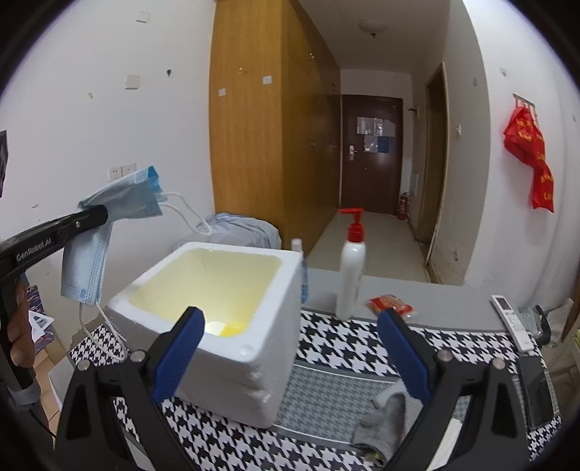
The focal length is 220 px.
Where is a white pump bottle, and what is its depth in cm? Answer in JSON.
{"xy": [353, 255], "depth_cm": 33.9}
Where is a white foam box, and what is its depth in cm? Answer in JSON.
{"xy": [246, 290], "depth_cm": 30.7}
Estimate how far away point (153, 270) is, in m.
0.239
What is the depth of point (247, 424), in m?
0.203
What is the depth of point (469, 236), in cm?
107.1
